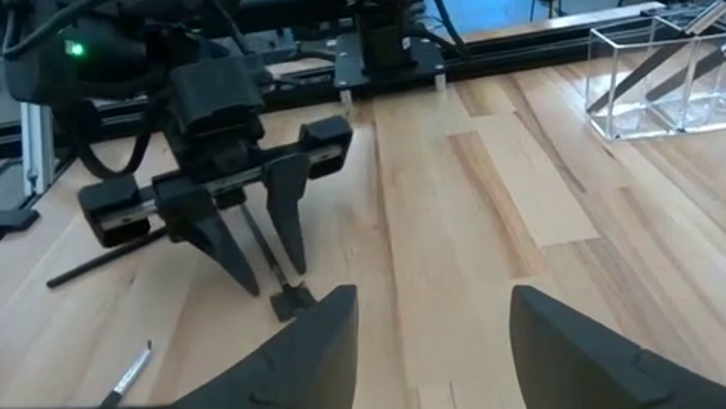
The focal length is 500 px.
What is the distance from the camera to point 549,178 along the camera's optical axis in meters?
0.377

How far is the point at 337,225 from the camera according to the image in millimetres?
373

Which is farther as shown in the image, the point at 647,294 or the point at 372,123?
the point at 372,123

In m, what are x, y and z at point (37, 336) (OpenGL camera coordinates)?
(-0.211, -0.086, -0.329)

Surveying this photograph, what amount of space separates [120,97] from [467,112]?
0.311 metres

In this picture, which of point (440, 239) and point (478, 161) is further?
point (478, 161)

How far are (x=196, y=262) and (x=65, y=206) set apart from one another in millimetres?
197

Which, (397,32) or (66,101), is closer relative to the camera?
(66,101)

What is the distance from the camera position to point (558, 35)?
59.5 centimetres

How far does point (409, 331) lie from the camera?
0.275 m

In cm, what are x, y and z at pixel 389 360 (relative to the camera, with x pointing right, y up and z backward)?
(1.5, -8.3, -26.2)

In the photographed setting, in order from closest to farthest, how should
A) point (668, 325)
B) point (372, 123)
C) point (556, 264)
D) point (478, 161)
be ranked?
point (668, 325)
point (556, 264)
point (478, 161)
point (372, 123)

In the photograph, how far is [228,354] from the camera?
28.6 centimetres

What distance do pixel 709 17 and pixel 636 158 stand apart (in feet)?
0.386

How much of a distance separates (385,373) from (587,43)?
48.7 centimetres

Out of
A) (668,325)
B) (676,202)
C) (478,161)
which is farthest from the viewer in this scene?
(478,161)

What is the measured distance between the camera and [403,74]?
1.830 ft

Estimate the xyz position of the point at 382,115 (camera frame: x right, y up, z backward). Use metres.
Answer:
(0.021, 0.093, -0.524)

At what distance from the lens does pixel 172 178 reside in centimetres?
32.7

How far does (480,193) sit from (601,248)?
0.331ft

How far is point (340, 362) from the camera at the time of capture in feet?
0.268

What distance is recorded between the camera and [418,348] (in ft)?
0.869

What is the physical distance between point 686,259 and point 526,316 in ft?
0.815
